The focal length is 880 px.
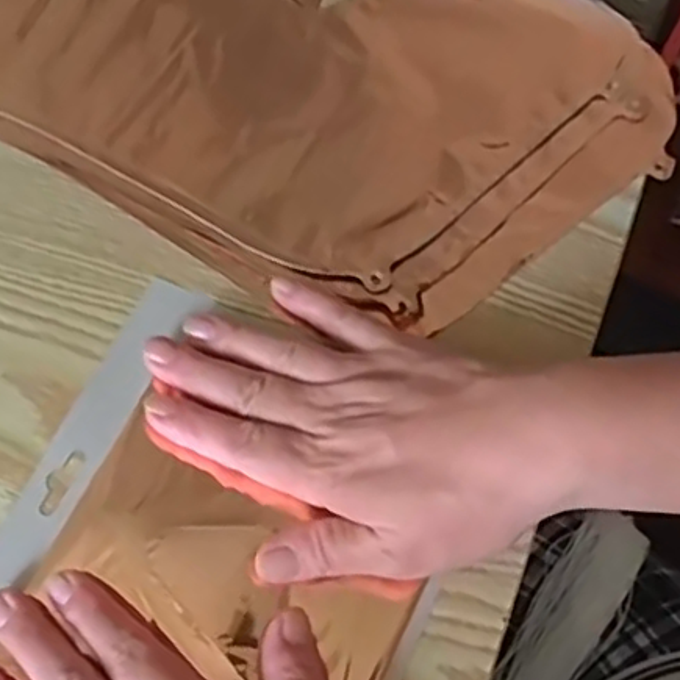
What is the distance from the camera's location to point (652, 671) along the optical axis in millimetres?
471

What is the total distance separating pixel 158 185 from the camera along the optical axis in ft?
1.339

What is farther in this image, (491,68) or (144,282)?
(491,68)

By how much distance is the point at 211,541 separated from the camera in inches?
13.00

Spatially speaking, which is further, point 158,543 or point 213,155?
point 213,155

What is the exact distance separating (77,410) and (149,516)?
0.188 feet

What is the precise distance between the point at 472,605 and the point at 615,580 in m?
0.226

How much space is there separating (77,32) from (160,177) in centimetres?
9.3

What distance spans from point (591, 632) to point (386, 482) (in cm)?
26.1

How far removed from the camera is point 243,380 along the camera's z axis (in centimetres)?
35.0

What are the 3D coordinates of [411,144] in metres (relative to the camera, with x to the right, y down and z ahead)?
(0.034, -0.089, 0.422)

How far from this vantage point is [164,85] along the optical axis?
0.428 m

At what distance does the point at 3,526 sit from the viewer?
0.340 metres

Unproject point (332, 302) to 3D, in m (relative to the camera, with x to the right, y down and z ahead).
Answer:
(-0.003, -0.014, 0.363)

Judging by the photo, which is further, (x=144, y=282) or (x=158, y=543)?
(x=144, y=282)

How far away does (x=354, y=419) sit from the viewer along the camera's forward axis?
32.7cm

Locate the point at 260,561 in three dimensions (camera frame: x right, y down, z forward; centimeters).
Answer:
(-2.9, 8.2, 31.6)

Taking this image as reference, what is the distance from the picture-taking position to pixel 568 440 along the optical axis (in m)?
0.299

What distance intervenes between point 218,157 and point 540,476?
21.5 cm

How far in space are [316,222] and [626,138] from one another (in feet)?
0.494

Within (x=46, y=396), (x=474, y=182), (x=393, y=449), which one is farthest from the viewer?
(x=474, y=182)

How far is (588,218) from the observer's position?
401 mm

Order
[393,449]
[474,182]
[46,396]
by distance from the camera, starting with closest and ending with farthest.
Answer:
[393,449] → [46,396] → [474,182]
